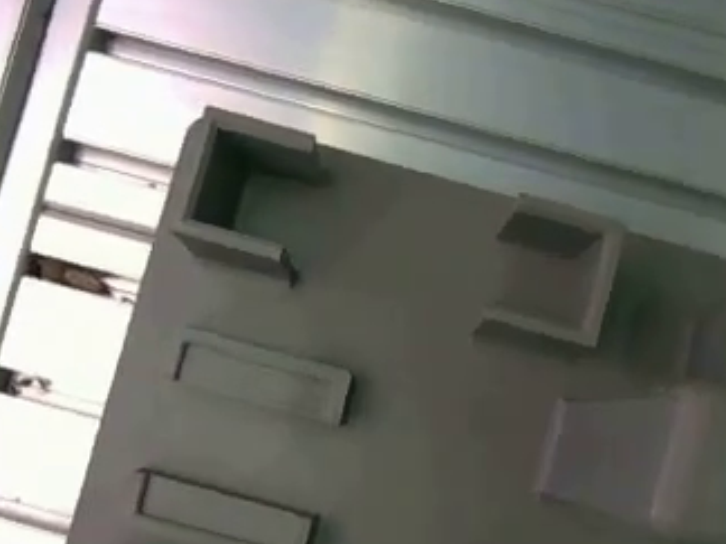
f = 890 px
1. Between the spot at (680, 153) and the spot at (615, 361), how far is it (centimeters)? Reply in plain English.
Straight line: 7.7 cm.
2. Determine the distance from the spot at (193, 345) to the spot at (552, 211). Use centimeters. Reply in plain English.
11.7 cm
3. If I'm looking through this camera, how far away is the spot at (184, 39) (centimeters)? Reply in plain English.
Somewhere near 31.4 cm.
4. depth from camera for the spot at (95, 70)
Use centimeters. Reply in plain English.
The camera is 31.1 cm from the spot at (95, 70).
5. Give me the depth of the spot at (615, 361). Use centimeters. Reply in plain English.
It's roughly 28.8 cm from the lens.
